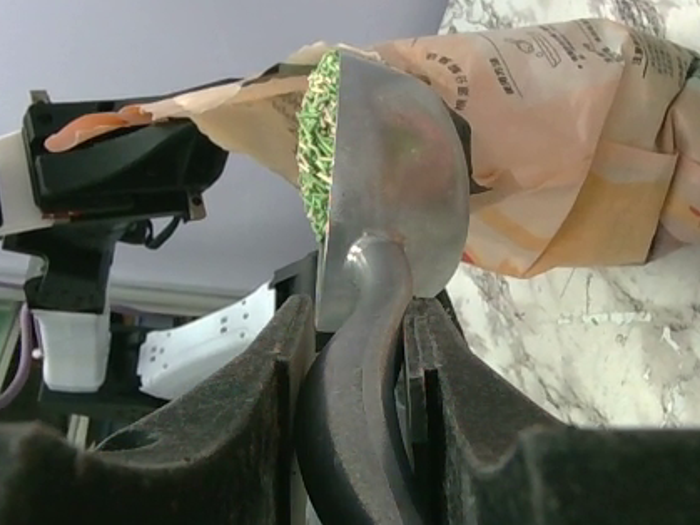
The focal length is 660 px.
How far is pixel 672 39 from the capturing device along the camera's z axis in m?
0.363

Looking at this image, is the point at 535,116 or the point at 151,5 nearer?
the point at 535,116

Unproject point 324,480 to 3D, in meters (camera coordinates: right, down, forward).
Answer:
(-0.003, 0.031, 0.095)

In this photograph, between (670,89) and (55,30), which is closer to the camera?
(670,89)

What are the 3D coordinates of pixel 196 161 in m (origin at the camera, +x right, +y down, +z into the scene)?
(-0.089, -0.059, 0.388)

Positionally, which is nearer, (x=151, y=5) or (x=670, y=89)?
(x=670, y=89)

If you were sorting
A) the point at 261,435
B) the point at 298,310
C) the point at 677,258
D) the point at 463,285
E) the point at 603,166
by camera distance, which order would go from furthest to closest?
the point at 463,285
the point at 677,258
the point at 603,166
the point at 298,310
the point at 261,435

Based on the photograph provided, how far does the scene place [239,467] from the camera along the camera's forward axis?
0.066m

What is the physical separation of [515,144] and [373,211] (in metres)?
0.122

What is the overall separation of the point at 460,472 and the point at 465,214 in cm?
11.6

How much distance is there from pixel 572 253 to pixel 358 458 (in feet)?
0.817

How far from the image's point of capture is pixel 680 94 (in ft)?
0.946

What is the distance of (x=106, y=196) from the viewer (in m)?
0.382

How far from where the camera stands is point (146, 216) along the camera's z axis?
408mm

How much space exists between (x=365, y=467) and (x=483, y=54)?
0.693ft

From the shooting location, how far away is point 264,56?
75.3 cm

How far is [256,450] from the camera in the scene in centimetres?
7.3

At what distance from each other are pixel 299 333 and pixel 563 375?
358mm

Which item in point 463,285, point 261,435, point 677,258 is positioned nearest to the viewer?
point 261,435

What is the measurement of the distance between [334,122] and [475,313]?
1.377ft

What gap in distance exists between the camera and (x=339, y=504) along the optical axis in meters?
0.093

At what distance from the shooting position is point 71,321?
0.559 m

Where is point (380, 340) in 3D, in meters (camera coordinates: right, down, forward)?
(0.006, 0.014, 0.122)
